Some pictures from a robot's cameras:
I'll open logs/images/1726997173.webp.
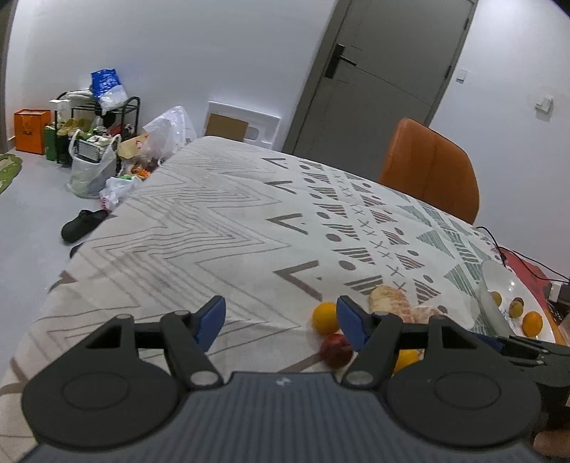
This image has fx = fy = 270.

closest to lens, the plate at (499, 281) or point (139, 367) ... point (139, 367)
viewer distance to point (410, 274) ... 10.9 in
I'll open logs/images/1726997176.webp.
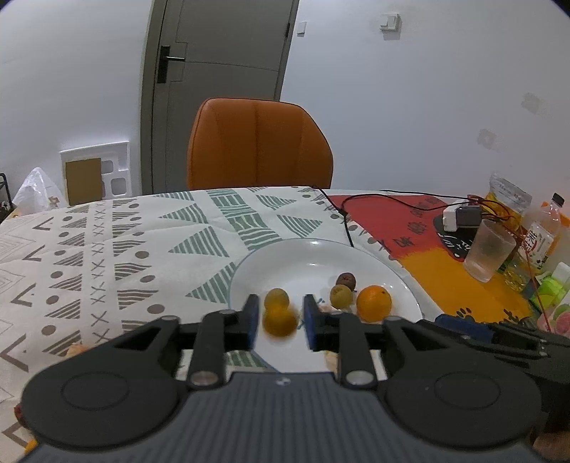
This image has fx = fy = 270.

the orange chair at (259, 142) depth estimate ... 30.0 in
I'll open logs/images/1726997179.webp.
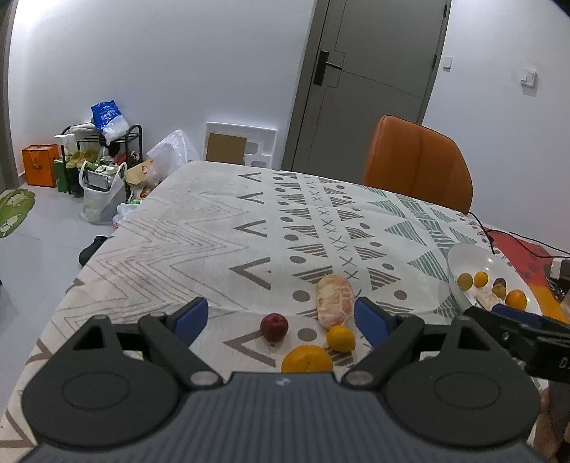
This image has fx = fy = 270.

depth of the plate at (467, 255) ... 13.6 in
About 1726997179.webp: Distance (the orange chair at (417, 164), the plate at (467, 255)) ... 21.5 in
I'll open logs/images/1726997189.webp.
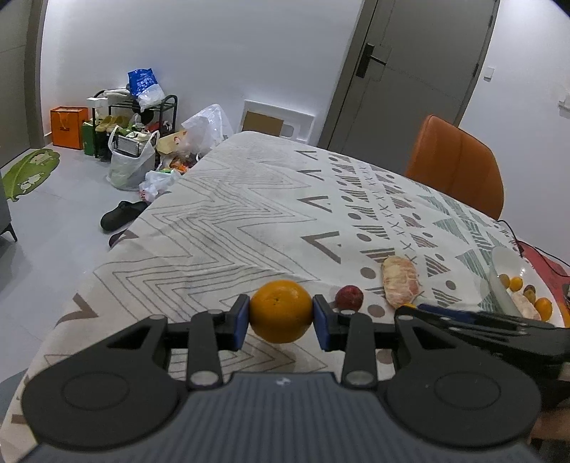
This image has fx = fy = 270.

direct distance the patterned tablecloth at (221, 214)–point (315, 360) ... 6.7 in
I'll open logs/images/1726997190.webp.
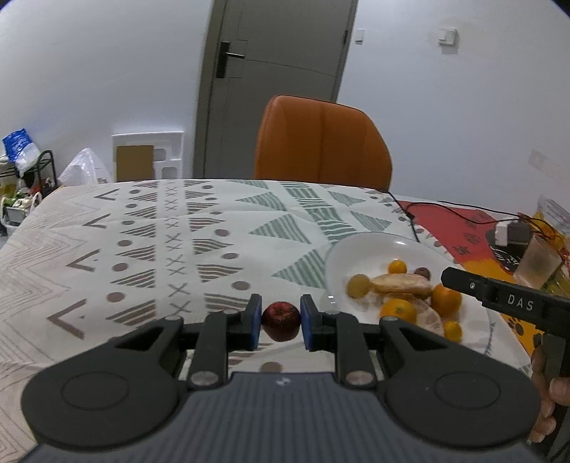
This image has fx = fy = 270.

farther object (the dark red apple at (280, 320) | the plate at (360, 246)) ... the plate
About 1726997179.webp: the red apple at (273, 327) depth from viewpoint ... 8.3 in
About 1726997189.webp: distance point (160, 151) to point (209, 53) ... 27.5 in
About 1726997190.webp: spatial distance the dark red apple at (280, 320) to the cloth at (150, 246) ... 8.7 in
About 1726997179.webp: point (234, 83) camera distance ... 55.2 in
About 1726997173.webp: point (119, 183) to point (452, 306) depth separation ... 34.3 in
